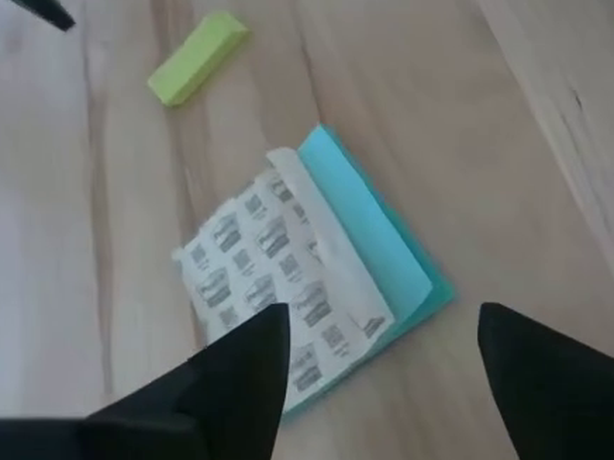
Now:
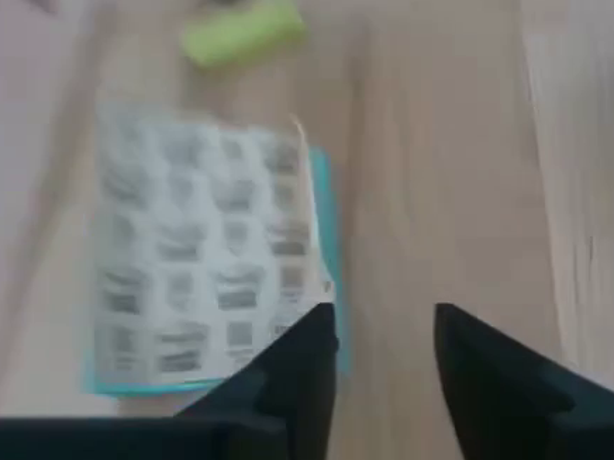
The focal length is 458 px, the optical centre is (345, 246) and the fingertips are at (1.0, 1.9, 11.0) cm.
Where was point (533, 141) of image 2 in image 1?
[484, 26]
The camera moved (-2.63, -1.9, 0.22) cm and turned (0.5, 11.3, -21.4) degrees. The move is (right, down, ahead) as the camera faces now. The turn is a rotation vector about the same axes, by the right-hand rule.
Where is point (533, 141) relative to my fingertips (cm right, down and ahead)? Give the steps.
Same point in image 1: (484, 26)
Lens distortion: small
Without the rotation = (484, 26) rotated by (-0.5, -11.3, 21.4) degrees = (456, 88)
Disparity in x = 456 - 533 = -77 px
Pixels from centre = 456 - 345 = 111 px
Depth = (focal length * move right - pixels from centre * move ahead) / disparity = (458 * (-2.63) - 111 * 0.22) / (-77) = (-1204.54 - 24.42) / (-77) = -1228.96 / (-77) = 16.0 cm
Right of the camera = (x - centre x) * depth / focal length = (533 - 345) * 16.0 / 458 = 6.6 cm
Down from the camera = (y - centre y) * depth / focal length = (141 - 246) * 16.0 / 458 = -3.7 cm
Offset = (right, down, depth) - fingertips = (6.6, -3.7, 16.0) - (1.0, 1.9, 11.0) = (5.6, -5.6, 5.0) cm
Would closing now pinch that exact spot? no
